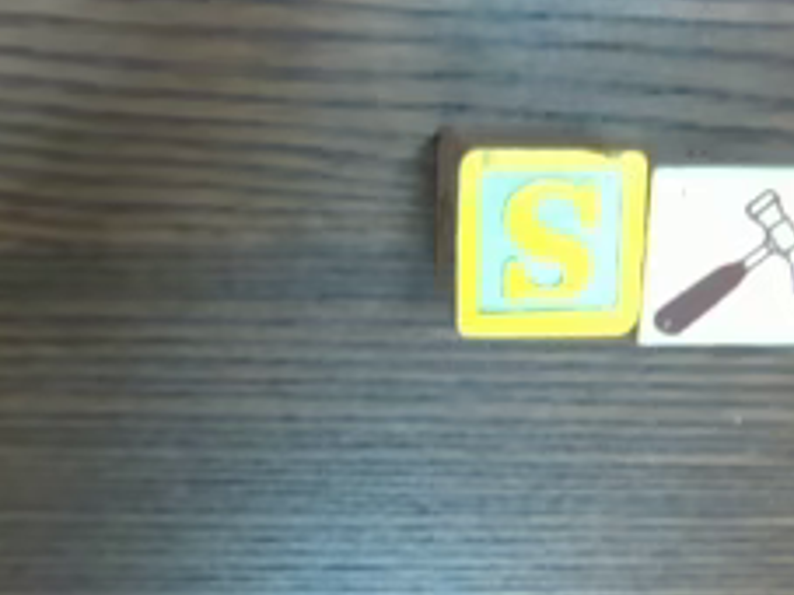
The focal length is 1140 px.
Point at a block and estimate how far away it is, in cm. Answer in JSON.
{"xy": [739, 215], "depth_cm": 17.8}
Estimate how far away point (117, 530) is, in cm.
21.7
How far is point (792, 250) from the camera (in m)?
0.181
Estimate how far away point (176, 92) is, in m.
0.192
